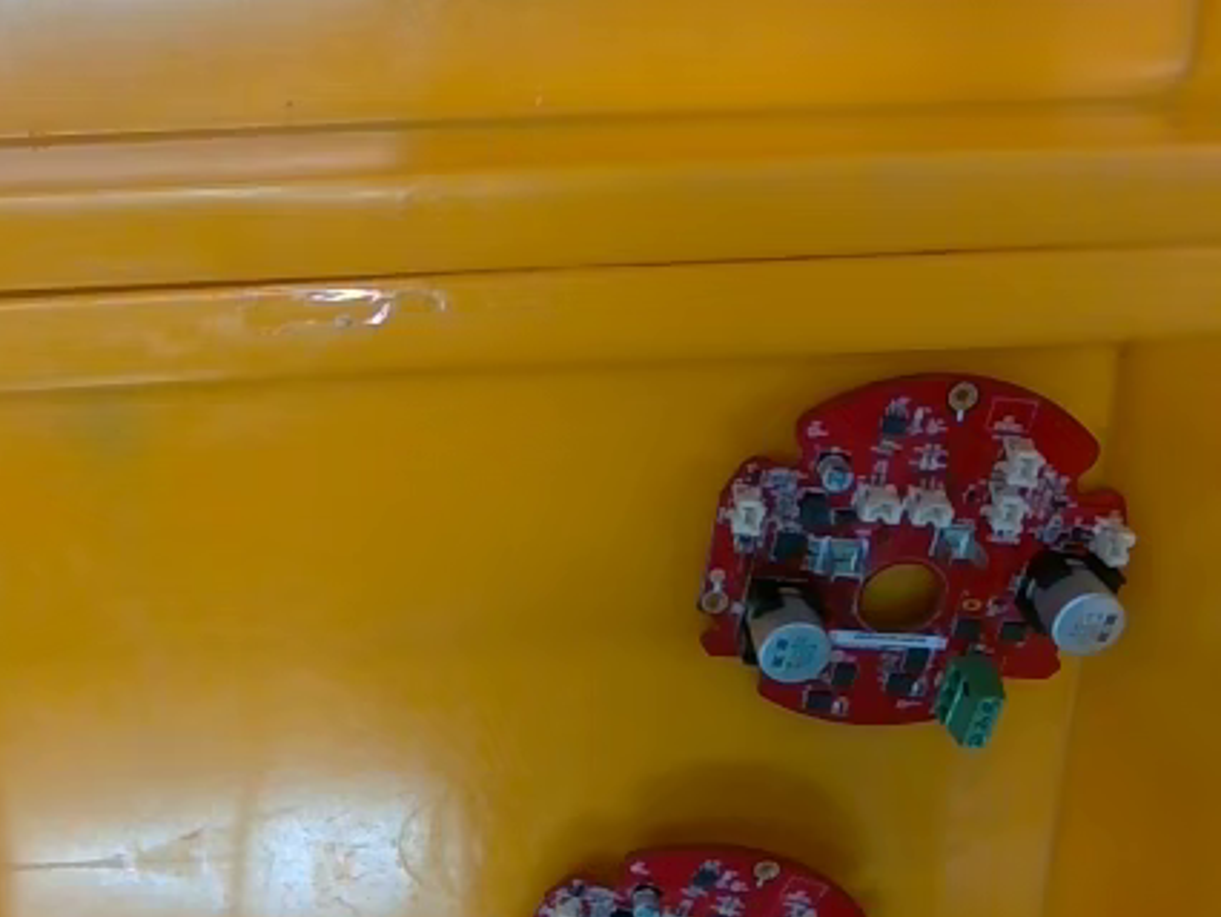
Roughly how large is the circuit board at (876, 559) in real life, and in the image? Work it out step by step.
Real span: about 8.3 cm
Endpoints: (709, 617), (1075, 490)
Apparent span = sqrt((1075 - 709)^2 + (617 - 490)^2) = 387 px
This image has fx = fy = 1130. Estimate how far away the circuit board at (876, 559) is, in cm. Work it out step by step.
Depth = focal length * real span / apparent span = 1130 * 8.3 / 387 = 24.2 cm
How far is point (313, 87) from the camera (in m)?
0.223
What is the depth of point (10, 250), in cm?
17.0
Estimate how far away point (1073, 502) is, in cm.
24.4
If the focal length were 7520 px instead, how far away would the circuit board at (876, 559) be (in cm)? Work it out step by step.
Depth = focal length * real span / apparent span = 7520 * 8.3 / 387 = 161.3 cm
